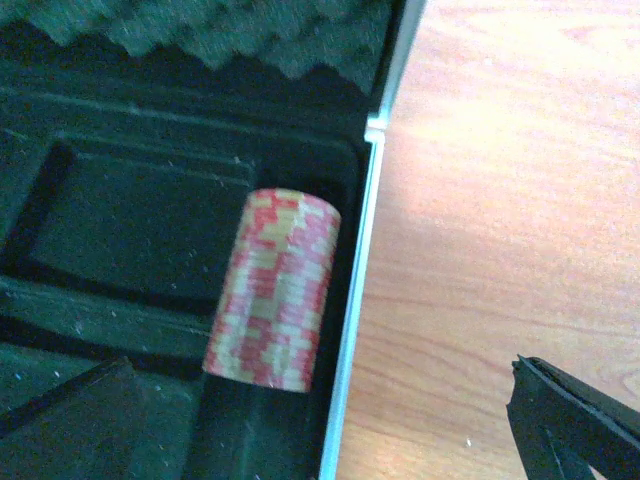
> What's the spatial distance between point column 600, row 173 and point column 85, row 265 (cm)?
25.4
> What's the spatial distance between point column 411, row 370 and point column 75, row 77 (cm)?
19.4
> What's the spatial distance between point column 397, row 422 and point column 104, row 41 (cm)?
20.3
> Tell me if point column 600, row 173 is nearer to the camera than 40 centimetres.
yep
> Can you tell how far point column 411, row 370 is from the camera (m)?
0.168
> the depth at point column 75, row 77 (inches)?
6.7
